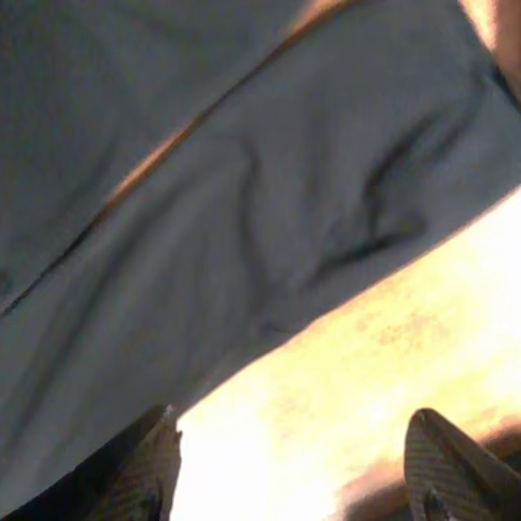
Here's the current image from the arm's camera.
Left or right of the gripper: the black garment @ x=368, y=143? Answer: Right.
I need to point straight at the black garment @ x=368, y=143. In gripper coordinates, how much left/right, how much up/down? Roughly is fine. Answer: Right by 0.04 m; up by 0.02 m.
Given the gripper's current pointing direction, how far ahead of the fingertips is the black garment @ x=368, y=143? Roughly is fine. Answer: About 0.19 m.
